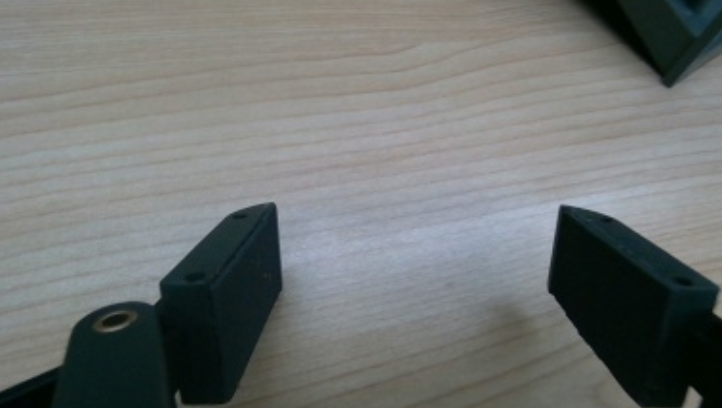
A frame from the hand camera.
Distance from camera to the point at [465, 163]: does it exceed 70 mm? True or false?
true
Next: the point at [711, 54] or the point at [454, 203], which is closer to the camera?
the point at [454, 203]
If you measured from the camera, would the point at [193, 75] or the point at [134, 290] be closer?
the point at [134, 290]
